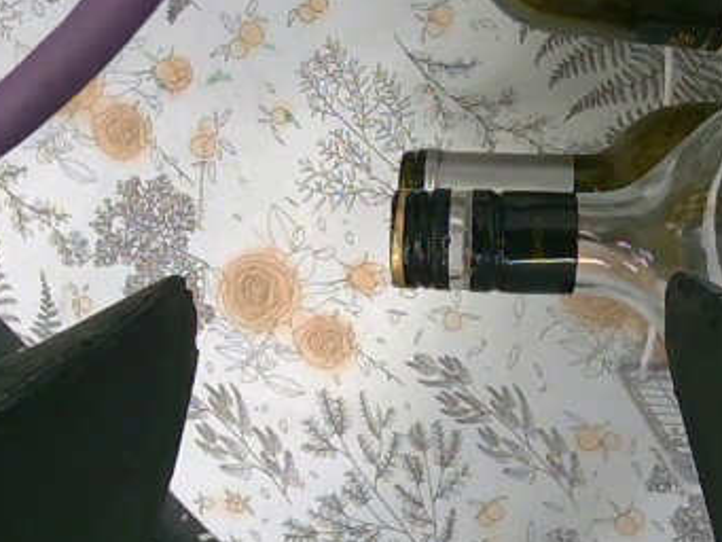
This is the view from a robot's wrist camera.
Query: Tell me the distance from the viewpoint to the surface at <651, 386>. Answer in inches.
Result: 15.9 inches.
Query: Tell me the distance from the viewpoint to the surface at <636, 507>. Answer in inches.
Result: 16.4 inches.
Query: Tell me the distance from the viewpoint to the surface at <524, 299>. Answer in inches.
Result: 16.0 inches.
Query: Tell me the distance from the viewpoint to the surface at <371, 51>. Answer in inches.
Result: 15.7 inches.
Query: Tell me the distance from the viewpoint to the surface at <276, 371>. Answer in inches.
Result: 17.0 inches.
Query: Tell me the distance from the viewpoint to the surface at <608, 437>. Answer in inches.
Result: 16.2 inches.
